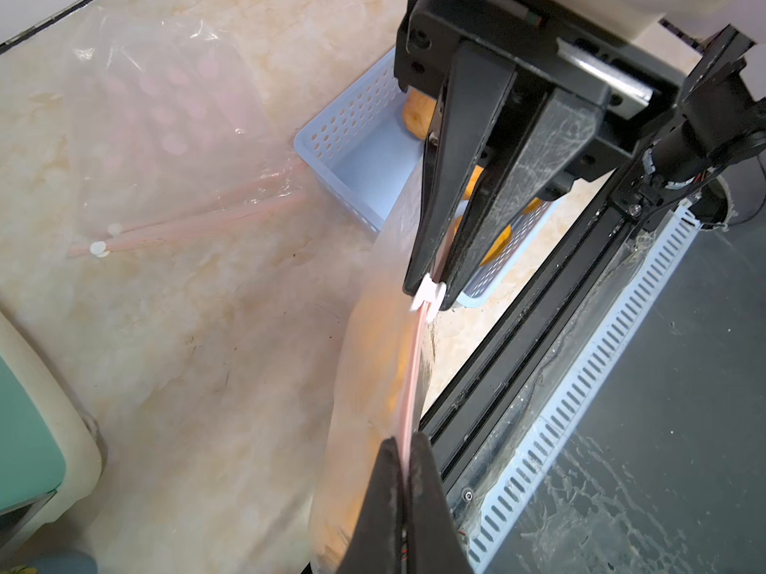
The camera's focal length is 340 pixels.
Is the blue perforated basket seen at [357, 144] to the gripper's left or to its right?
It's left for the blue perforated basket seen at [357, 144].
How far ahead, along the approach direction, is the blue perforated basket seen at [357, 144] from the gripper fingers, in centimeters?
Roughly 41 centimeters.
